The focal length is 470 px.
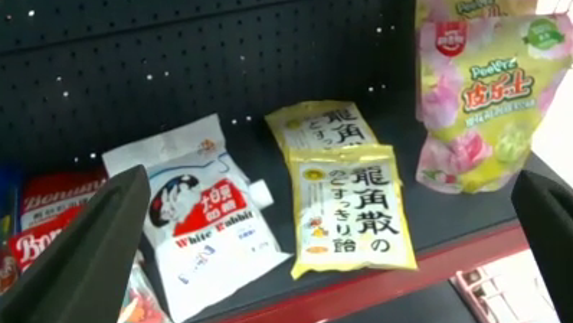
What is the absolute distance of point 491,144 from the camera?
0.55 meters

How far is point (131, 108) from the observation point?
618mm

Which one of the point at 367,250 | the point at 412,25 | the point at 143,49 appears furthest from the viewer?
the point at 412,25

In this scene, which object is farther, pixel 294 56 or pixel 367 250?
pixel 294 56

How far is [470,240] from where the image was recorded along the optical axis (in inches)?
21.09

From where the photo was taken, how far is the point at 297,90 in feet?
2.25

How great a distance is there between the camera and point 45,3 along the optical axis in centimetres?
51.8

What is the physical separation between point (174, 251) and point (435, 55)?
13.46 inches

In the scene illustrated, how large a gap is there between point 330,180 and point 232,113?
0.19 m

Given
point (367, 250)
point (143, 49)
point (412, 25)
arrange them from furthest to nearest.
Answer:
point (412, 25) → point (143, 49) → point (367, 250)

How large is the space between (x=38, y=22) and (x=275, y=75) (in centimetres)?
28.6

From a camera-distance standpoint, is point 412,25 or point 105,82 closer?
point 105,82

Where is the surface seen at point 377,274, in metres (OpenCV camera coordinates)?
(0.098, 0.121, 0.492)

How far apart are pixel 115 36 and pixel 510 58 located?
1.437ft

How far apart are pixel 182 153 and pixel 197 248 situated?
0.432 feet

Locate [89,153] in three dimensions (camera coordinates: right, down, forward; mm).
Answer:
(-257, -9, 632)

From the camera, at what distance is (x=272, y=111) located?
0.69 metres

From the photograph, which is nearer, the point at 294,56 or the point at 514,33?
the point at 514,33

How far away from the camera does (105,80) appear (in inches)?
23.00

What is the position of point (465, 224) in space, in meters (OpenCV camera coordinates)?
(0.213, 0.075, 0.548)

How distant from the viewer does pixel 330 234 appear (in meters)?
0.51

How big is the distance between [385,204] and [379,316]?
0.42 m

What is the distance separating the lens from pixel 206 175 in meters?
0.54
